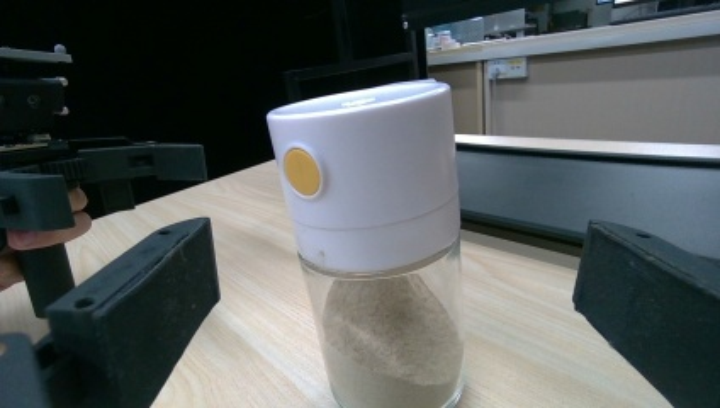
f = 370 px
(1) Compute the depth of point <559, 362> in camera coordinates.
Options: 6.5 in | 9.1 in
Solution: 6.5 in
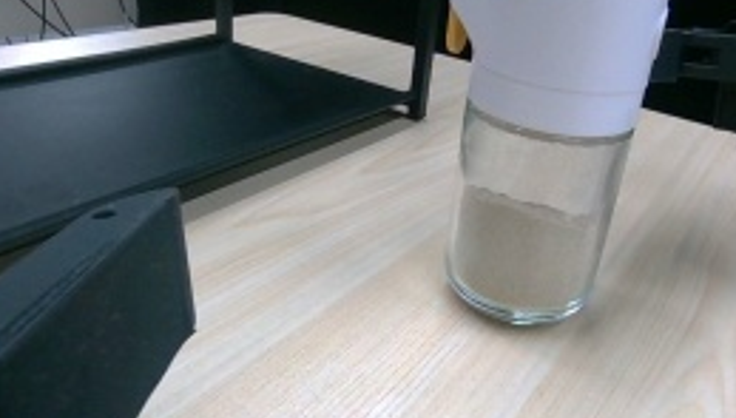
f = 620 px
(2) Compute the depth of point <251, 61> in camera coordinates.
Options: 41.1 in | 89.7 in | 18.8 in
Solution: 18.8 in
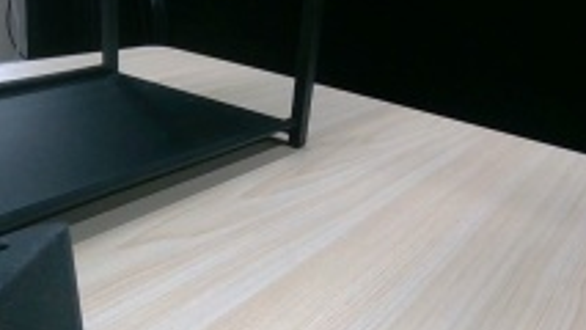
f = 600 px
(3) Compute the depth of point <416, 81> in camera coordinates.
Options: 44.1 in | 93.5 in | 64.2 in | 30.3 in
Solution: 44.1 in
